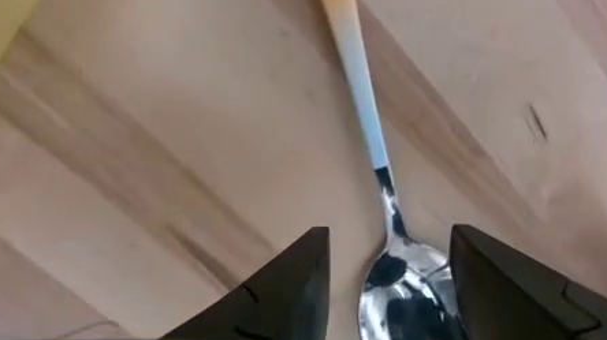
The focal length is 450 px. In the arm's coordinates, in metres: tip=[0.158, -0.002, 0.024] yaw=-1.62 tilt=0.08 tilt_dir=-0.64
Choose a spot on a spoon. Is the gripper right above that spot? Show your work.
Spoon: at (412, 333)
Where the gripper would land: (385, 202)
Error right in the image ≈ 0.009 m
Error up in the image ≈ -0.042 m
Image right, in the arm's axes = (cos(yaw), sin(yaw)) = (cos(-1.62), sin(-1.62)) = (-0.049, -0.999)
Image up, in the arm's axes = (-sin(yaw), cos(yaw)) = (0.999, -0.049)
Move = error right * image right + error up * image up = 0.009 * (-0.049, -0.999) + (-0.042) * (0.999, -0.049) = (-0.042, -0.007) m
New position = tip + move = (0.158, -0.002) + (-0.042, -0.007) = (0.116, -0.009) m
Distance to move = sqrt((-0.042)^2 + (-0.007)^2) = 0.043 m
Lined up (within 0.02 m)? 0.043 >= 0.02, so no
